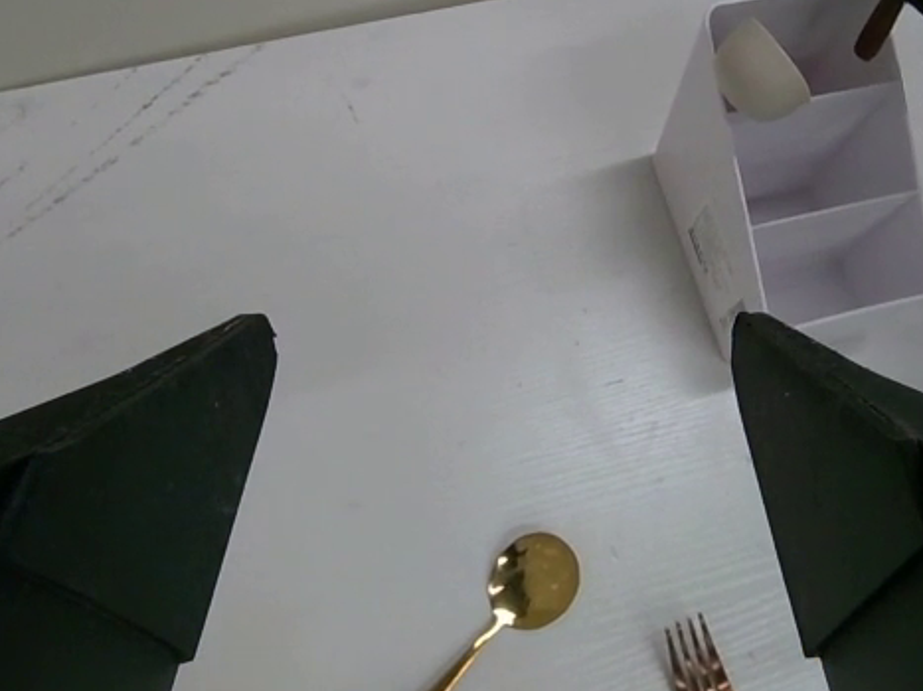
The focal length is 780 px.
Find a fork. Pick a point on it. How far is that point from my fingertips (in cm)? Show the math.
Where the fingertips would meet: pixel (497, 330), depth ~ 14.9 cm
Fork: pixel (700, 678), depth ~ 36.8 cm
Ahead = object depth - fingertip depth = 36.8 - 14.9 = 21.9 cm
Right of the fingertips ~ 8.9 cm
Down from the fingertips ~ 19.1 cm
Total distance = sqrt(ahead**2 + right**2 + down**2) = sqrt(21.9**2 + 8.9**2 + 19.1**2) = 30.4 cm
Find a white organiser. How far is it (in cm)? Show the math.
Location: (787, 184)
Edge pixels: (664, 191), (911, 143)
Apparent span = sqrt((911 - 664)**2 + (191 - 143)**2) = 252 px
Physical span ~ 13.4 cm
Distance from the camera = focal length * physical span / apparent span = 780 * 13.4 / 252 = 41.5 cm
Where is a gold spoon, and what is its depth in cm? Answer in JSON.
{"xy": [532, 585], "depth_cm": 37.8}
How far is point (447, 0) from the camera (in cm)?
52.6
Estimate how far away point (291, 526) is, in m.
0.383
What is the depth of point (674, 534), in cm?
39.5
